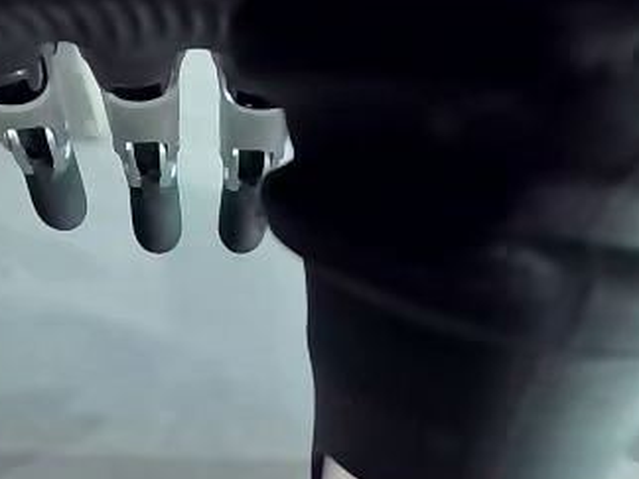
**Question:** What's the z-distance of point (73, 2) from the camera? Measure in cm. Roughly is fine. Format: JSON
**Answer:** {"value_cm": 7}

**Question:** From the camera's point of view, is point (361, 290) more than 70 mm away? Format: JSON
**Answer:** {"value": false}

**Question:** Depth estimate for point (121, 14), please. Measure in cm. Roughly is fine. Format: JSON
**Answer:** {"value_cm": 7}

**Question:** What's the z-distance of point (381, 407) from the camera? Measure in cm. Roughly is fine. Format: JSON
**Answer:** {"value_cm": 6}

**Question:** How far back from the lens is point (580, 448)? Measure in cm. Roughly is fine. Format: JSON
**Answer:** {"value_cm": 6}

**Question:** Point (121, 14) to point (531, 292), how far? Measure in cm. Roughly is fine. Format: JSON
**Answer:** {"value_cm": 6}

